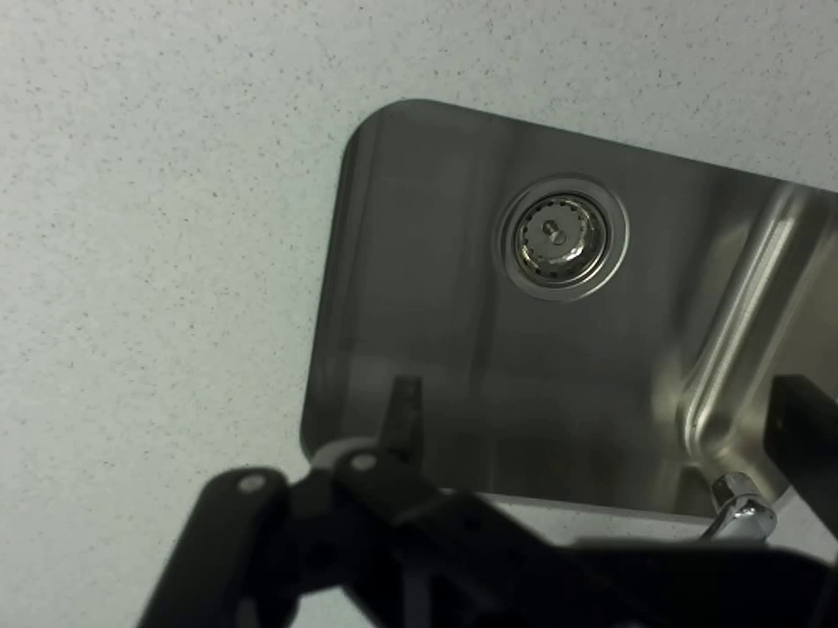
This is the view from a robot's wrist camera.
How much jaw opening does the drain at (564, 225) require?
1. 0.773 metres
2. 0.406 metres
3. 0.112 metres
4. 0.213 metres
3
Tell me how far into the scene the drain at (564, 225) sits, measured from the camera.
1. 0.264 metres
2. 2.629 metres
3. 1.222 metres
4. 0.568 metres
4
